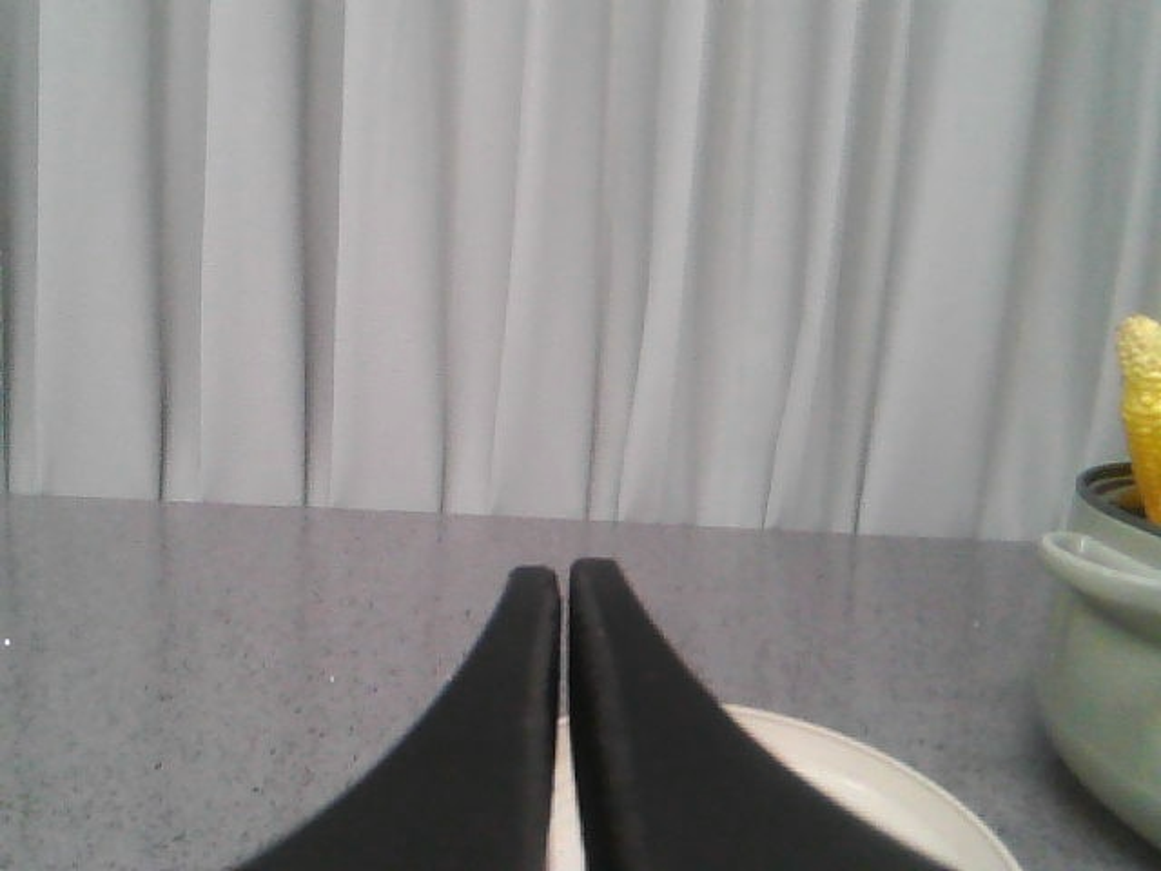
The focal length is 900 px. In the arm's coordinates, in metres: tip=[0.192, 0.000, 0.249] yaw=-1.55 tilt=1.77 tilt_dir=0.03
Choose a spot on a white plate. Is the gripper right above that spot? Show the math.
White plate: pixel (873, 784)
Spot straight below the gripper: below the picture
Offset right in the picture ≈ 0.142 m
Offset up in the picture ≈ 0.219 m
Picture right, in the arm's axes = (cos(yaw), sin(yaw)) = (cos(-1.55), sin(-1.55)) = (0.021, -1.000)
Picture up, in the arm's axes = (-sin(yaw), cos(yaw)) = (1.000, 0.021)
Move = offset right * picture right + offset up * picture up = 0.142 * (0.021, -1.000) + 0.219 * (1.000, 0.021) = (0.222, -0.137) m
Target = tip + move = (0.192, 0.000) + (0.222, -0.137) = (0.414, -0.137) m
Length of the move = sqrt(0.222^2 + (-0.137)^2) = 0.261 m
Lined up (within 0.02 m)? 0.261 >= 0.02, so no
